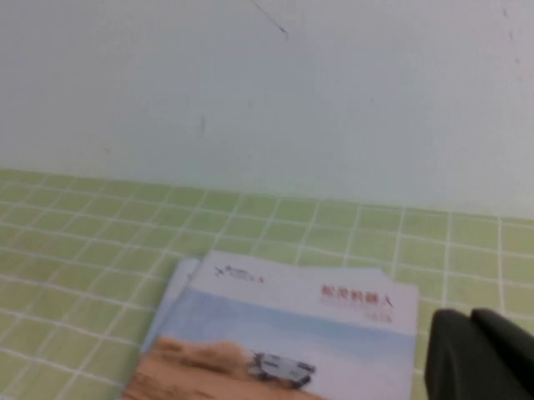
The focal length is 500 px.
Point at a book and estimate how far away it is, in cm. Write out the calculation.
Position in the image: (259, 329)
Opposite edges: (162, 326), (415, 326)
Size in pixels = 415 − 162 = 253 px
Actual size ≈ 22.5 cm
Depth = focal length × actual size / size in pixels = 500 × 22.5 / 253 = 44.5 cm
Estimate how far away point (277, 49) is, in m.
0.52
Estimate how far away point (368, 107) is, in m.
0.53
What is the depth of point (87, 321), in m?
0.49
